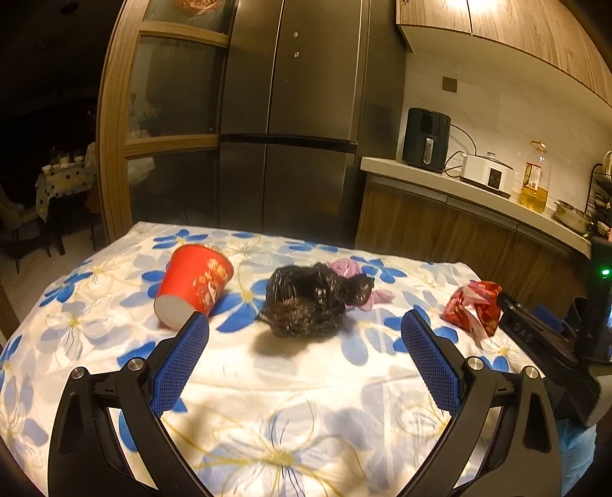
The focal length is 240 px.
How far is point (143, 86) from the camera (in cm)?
67.0
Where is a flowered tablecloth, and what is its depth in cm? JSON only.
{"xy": [268, 382], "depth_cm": 17.4}
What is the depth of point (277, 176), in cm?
91.7
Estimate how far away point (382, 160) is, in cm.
84.7
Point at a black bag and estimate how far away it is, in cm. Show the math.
Pixel: (306, 302)
Edge pixels: (266, 298), (367, 301)
Apparent size = sqrt((367 - 266)**2 + (301 - 298)**2) = 101 px
Physical size ~ 10.0 cm
Depth = focal length * physical size / apparent size = 240 * 10.0 / 101 = 23.8 cm
